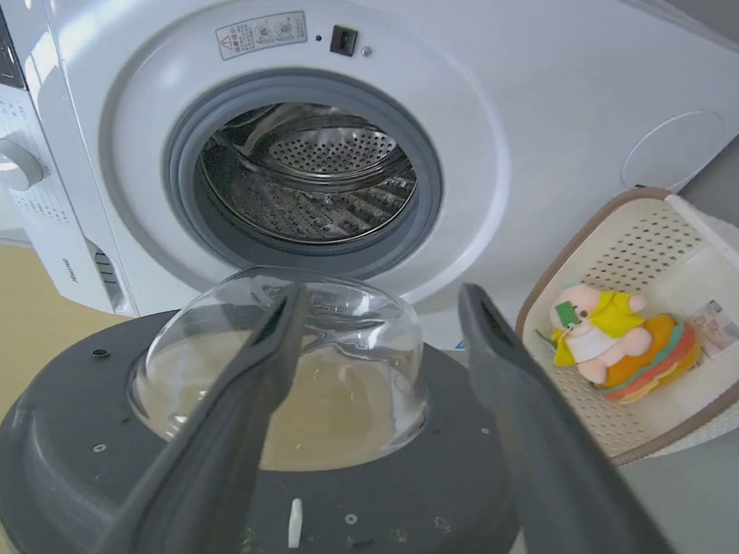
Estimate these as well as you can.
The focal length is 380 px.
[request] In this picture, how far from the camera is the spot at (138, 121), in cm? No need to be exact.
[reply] 39 cm
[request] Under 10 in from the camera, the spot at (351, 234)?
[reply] no
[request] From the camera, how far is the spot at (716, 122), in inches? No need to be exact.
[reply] 16 in
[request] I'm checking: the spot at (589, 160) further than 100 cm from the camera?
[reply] no
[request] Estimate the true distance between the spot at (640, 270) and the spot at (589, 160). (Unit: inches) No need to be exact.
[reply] 7 in
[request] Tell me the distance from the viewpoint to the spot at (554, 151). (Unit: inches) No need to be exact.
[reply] 16 in
